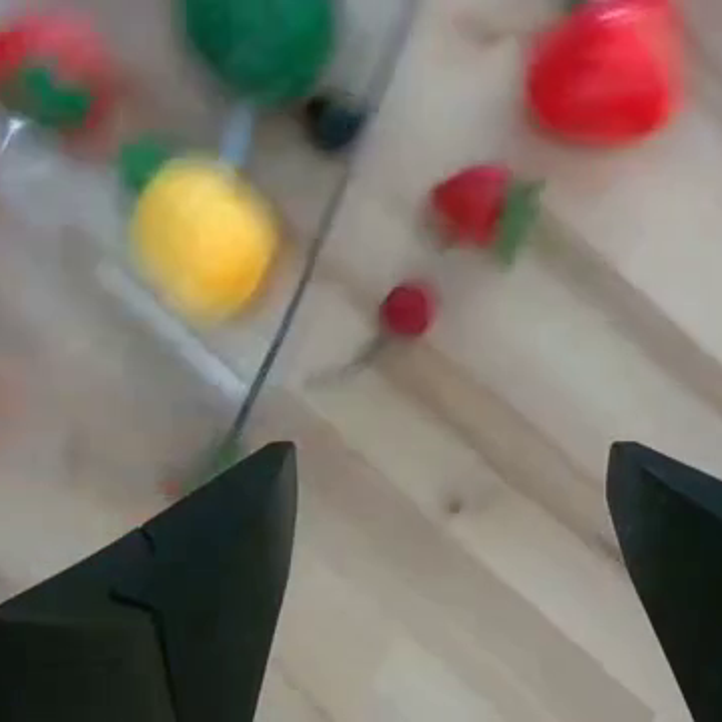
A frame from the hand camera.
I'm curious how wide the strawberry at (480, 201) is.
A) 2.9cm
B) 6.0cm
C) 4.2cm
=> C
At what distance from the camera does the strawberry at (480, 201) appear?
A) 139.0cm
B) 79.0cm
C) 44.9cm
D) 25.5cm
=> D
